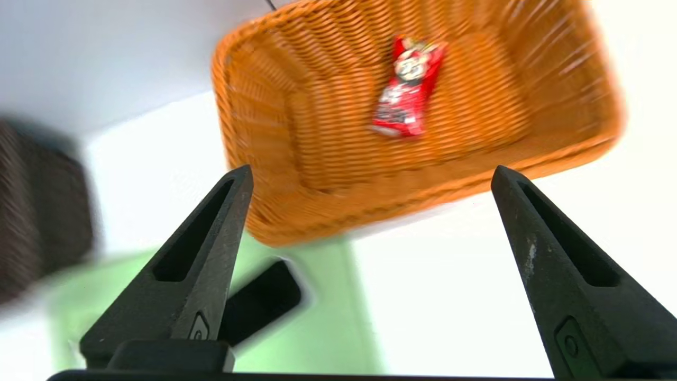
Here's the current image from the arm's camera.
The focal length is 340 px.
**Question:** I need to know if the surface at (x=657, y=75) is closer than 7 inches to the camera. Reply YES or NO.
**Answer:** NO.

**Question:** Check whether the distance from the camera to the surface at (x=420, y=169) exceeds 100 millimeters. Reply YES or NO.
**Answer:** YES.

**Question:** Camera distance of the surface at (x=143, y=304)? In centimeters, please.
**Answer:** 7.0 centimeters.

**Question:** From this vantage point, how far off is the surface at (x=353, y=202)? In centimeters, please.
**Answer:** 29.2 centimeters.

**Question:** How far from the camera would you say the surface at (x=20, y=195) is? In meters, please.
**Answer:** 0.329 meters.

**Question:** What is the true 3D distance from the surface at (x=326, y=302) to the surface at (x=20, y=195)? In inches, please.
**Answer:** 12.4 inches.

